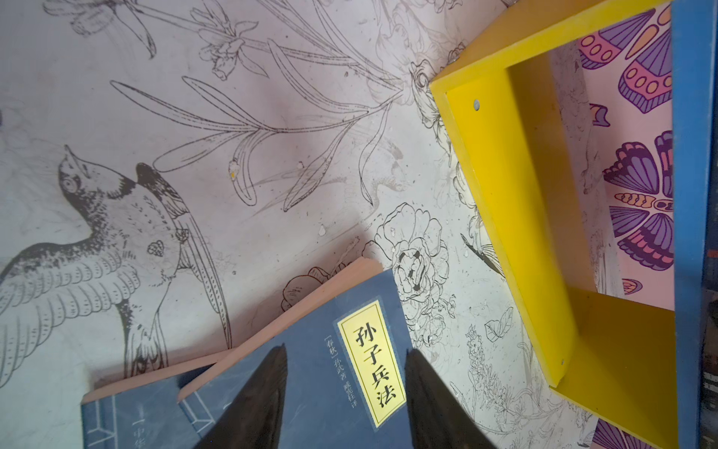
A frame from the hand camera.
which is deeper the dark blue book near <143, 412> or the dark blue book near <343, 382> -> The dark blue book near <343, 382>.
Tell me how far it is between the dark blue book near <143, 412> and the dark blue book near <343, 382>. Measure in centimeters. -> 10.3 centimetres.
